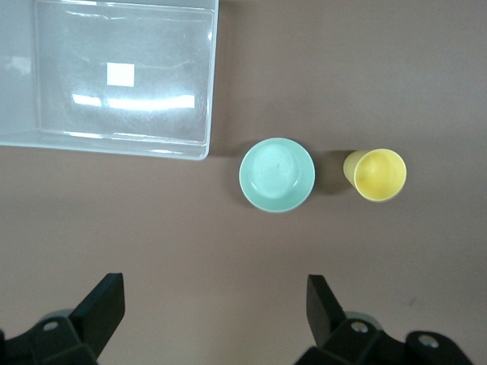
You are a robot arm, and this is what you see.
Should someone who says the cup located at 376,174 appears left of the gripper in the wrist camera view be corrected?
Options: no | yes
Answer:
yes
If I draw an arrow from the cup located at 376,174 to the gripper, does it point right or left?
Options: left | right
Answer:
left
To move the box located at 161,60 farther from the middle of the picture, which way would it have to go, right or left?
Options: right | left
Answer:
left
